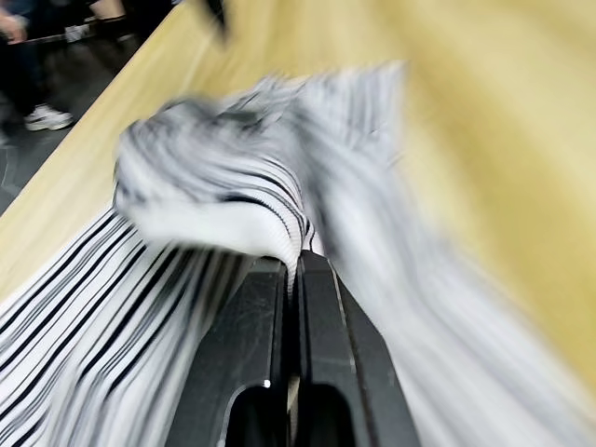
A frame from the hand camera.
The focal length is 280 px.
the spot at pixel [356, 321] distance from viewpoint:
62 mm
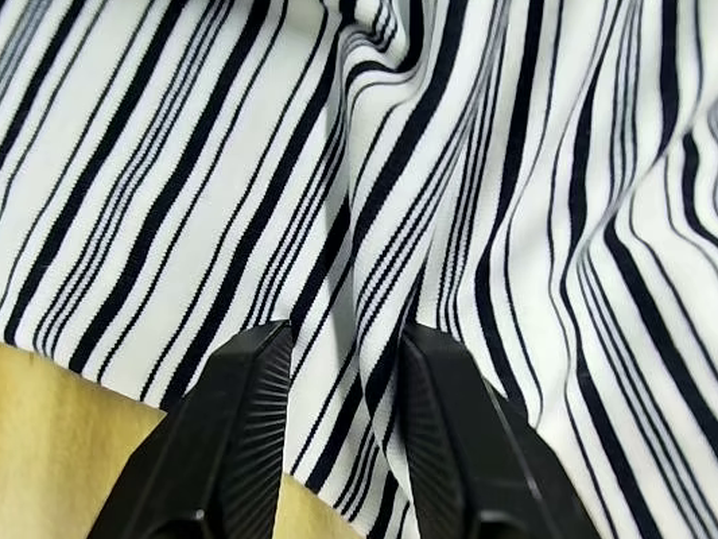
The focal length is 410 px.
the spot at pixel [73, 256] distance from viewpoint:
122 mm
